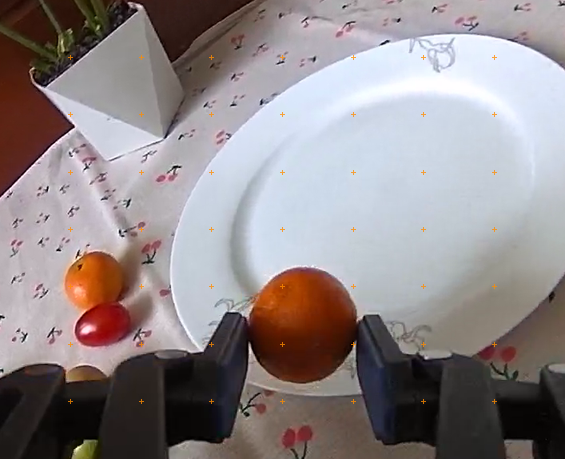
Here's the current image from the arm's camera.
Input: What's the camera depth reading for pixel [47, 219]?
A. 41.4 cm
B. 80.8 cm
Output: A
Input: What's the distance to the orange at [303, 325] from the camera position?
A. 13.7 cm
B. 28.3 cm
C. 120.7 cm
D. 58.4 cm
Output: A
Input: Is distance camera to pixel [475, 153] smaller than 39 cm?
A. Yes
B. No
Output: A
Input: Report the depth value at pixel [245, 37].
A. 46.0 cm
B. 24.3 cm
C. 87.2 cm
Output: A
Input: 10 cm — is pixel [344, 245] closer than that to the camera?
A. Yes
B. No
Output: B
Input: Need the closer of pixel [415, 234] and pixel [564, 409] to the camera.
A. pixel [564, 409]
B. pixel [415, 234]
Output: A
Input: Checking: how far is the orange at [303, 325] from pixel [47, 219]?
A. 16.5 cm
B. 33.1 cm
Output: B
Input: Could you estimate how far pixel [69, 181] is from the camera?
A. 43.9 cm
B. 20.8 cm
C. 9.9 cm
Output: A
